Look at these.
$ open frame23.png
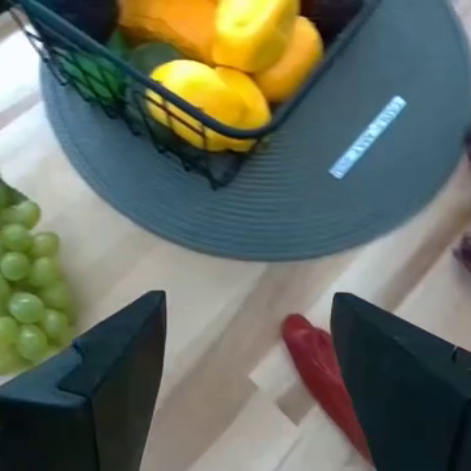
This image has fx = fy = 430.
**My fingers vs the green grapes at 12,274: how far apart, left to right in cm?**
left by 13 cm

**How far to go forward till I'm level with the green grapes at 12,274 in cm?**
around 13 cm

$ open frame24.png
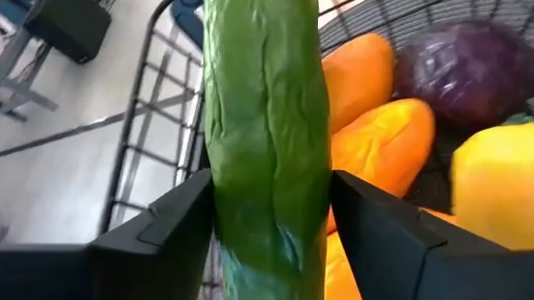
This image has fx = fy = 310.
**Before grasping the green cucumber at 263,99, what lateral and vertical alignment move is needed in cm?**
left by 1 cm, up by 4 cm

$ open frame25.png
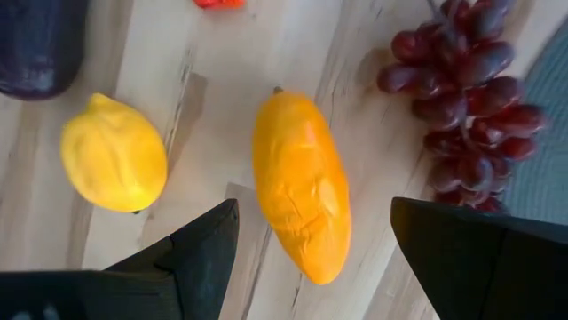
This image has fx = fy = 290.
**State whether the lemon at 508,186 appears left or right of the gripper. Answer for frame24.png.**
right

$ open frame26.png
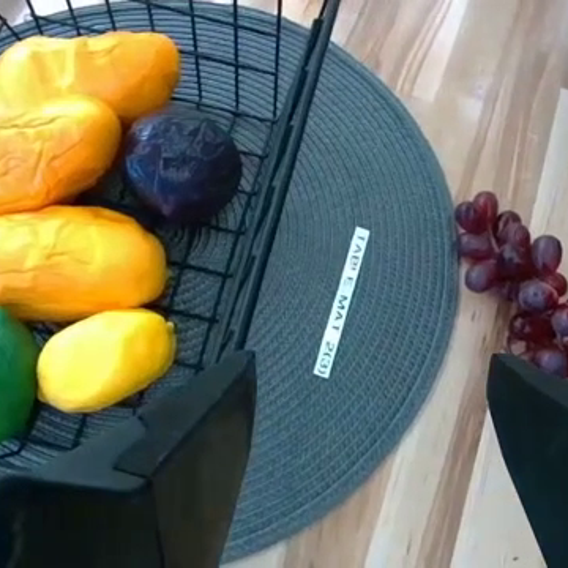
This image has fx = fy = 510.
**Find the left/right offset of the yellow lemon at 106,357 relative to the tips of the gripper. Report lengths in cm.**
left by 12 cm

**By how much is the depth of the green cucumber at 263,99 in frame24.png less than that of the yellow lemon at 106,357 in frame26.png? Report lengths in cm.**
16 cm

